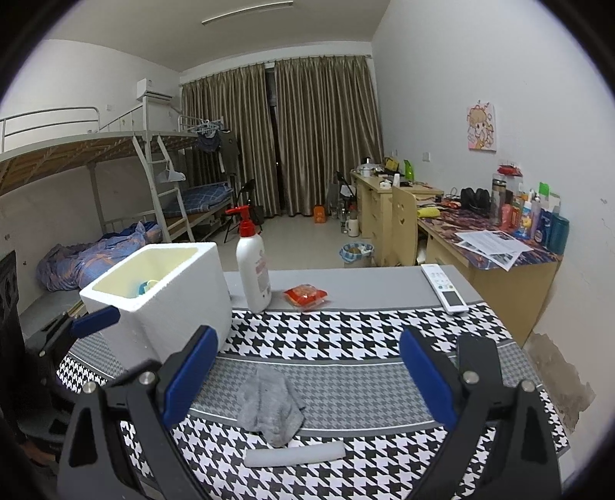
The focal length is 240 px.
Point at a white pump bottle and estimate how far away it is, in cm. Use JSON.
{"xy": [251, 269], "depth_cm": 40.4}
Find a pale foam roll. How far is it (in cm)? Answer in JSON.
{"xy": [294, 454], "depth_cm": 18.8}
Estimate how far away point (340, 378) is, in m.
0.294
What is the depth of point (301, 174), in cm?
361.5
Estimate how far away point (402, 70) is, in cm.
184.7
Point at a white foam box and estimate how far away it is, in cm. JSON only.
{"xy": [161, 304], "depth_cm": 22.5}
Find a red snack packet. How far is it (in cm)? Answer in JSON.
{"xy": [305, 296], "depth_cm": 44.1}
